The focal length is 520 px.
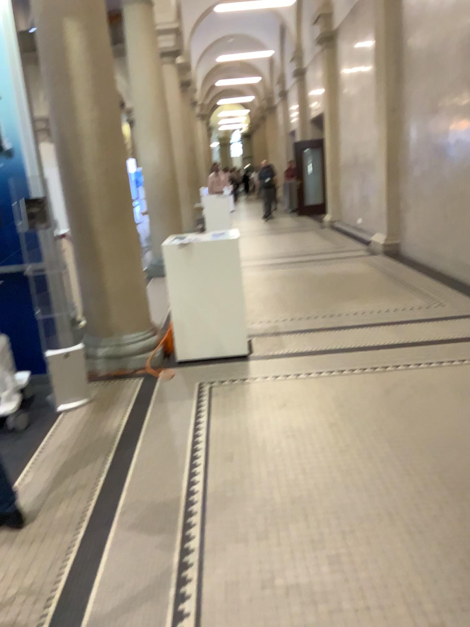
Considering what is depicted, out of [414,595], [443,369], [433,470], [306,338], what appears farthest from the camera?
[306,338]

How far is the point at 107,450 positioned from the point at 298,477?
1130mm

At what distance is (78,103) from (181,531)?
9.86 feet

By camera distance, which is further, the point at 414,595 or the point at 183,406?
the point at 183,406

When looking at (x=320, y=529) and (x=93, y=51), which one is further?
(x=93, y=51)

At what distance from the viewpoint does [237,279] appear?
409cm

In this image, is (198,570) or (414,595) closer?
(414,595)

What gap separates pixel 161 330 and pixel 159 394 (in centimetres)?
93

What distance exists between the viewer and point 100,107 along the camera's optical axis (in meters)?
3.81

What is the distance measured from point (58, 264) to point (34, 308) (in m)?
0.39

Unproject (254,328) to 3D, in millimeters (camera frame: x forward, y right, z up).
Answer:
(4859, 175, -155)

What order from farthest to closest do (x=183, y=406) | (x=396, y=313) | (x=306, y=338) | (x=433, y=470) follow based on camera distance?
(x=396, y=313)
(x=306, y=338)
(x=183, y=406)
(x=433, y=470)

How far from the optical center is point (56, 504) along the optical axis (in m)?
2.51

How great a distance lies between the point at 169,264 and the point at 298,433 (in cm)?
176

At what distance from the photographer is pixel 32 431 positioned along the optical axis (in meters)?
3.27

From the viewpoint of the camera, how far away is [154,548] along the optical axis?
85.0 inches

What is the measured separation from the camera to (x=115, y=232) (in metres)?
4.03

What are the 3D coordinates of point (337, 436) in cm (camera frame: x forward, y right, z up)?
(292, 58, -70)

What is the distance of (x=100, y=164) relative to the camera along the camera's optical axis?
3.88 meters

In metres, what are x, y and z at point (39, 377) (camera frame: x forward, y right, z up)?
(4.02, -1.53, -0.51)

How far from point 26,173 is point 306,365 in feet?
8.20

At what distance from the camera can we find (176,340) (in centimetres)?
422

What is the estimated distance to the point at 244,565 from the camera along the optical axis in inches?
79.6
